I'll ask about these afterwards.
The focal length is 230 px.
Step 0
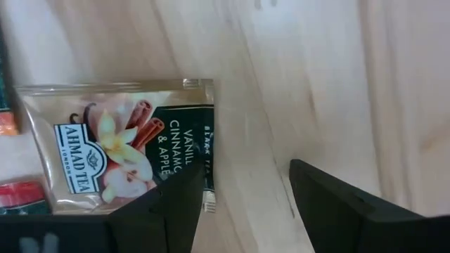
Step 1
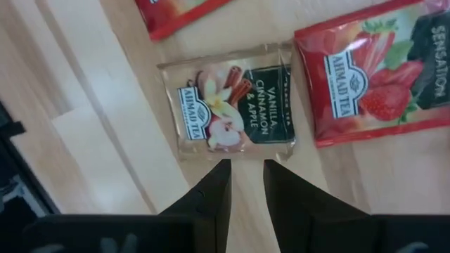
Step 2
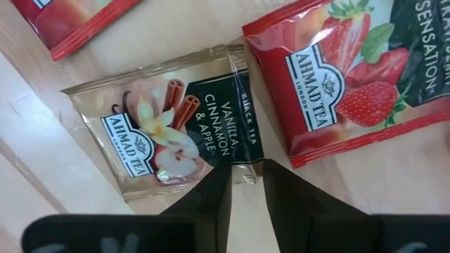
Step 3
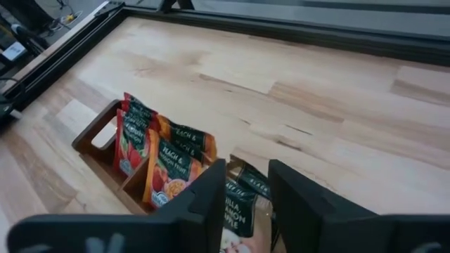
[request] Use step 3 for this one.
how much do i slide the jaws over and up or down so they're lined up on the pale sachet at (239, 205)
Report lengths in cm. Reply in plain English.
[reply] Go 0.2 cm left and 4.2 cm down.
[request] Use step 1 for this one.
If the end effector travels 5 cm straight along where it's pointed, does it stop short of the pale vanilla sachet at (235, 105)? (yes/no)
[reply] No
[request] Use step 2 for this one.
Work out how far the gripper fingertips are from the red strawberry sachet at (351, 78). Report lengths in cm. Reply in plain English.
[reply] I estimate 5.7 cm.
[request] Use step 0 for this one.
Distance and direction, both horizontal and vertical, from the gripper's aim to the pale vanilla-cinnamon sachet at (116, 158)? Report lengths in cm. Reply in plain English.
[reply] 5.9 cm left and 0.7 cm up, then it's aligned.
